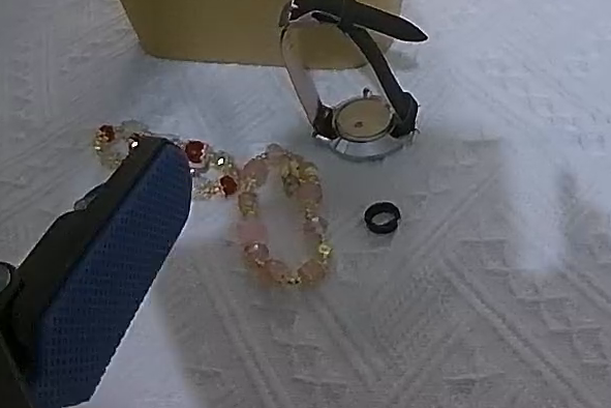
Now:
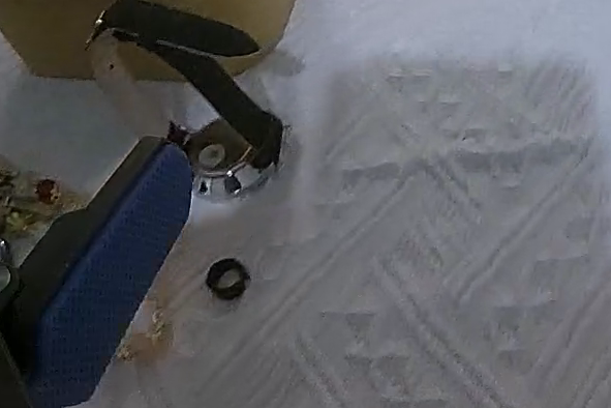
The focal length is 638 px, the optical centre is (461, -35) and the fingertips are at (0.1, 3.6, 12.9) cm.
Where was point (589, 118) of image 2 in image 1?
out of view
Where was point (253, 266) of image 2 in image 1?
[403, 208]
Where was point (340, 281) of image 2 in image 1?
[475, 219]
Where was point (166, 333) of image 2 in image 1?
[330, 262]
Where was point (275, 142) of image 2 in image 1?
[413, 116]
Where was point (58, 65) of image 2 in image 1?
[180, 48]
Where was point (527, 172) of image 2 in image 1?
[607, 147]
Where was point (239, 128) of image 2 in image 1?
[393, 102]
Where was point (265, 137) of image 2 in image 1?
[407, 111]
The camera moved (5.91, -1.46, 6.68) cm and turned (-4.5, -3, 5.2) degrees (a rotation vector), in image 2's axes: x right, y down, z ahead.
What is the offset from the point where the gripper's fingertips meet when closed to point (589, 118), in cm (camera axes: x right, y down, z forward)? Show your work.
In image 1: out of view, so can't triangulate
Depth ≈ 20.1 cm
Right of the camera ≈ 4.2 cm
Down from the camera ≈ 5.0 cm
Offset = (right, down, depth) − fingertips = (4.2, 5.0, 20.1) − (0.1, 3.6, 12.9) = (4.1, 1.4, 7.2) cm
If I closed now, would that point be between the fingertips? no
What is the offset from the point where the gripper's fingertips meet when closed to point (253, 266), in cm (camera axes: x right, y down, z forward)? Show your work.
In image 1: (403, 208)
Lens distortion: too large to triangulate
Depth ≈ 16.9 cm
Right of the camera ≈ -6.2 cm
Down from the camera ≈ 9.0 cm
Offset = (right, down, depth) − fingertips = (-6.2, 9.0, 16.9) − (0.1, 3.6, 12.9) = (-6.3, 5.4, 4.0) cm
If I closed now, would that point be between the fingertips? no
